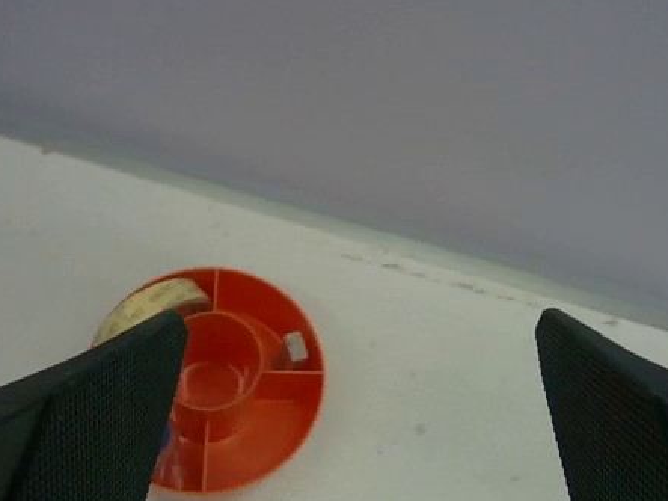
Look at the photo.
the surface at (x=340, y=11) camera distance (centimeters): 38.2
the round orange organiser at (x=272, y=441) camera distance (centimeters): 40.3
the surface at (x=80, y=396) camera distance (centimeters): 10.3
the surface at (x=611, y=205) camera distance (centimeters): 48.2
